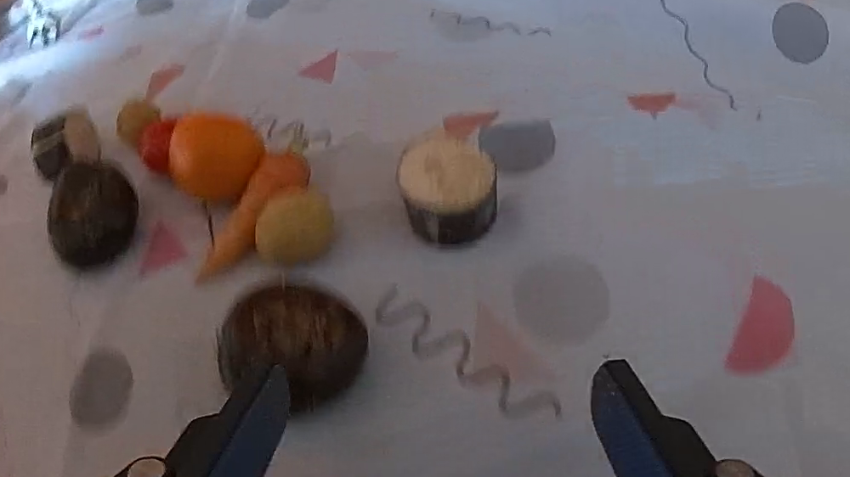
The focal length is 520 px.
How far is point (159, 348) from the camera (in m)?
0.17
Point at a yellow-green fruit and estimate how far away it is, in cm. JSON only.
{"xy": [295, 225], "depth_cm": 17.6}
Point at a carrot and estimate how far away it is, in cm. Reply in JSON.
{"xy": [251, 210], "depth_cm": 18.8}
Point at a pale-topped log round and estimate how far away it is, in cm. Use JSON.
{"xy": [448, 185], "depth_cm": 17.2}
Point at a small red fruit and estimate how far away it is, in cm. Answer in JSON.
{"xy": [157, 144], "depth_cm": 20.9}
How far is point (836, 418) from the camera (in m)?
0.12
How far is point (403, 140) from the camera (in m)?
0.22
